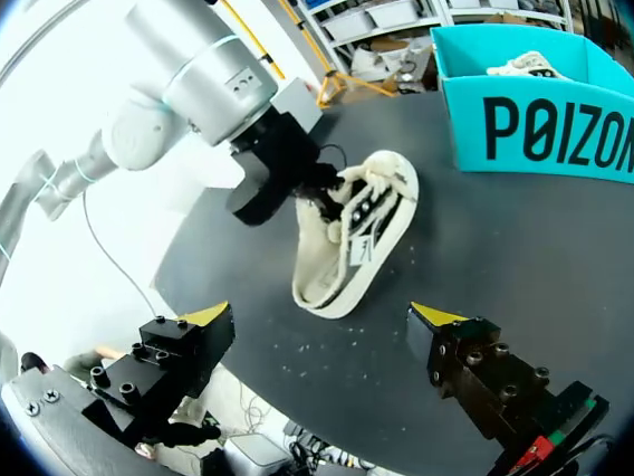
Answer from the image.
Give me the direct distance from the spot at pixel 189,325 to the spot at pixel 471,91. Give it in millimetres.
316
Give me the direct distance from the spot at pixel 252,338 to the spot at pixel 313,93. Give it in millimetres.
2404
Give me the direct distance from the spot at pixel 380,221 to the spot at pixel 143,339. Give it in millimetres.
259
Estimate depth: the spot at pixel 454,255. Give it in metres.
0.253
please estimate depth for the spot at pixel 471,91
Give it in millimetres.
184
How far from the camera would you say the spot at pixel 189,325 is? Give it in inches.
3.1
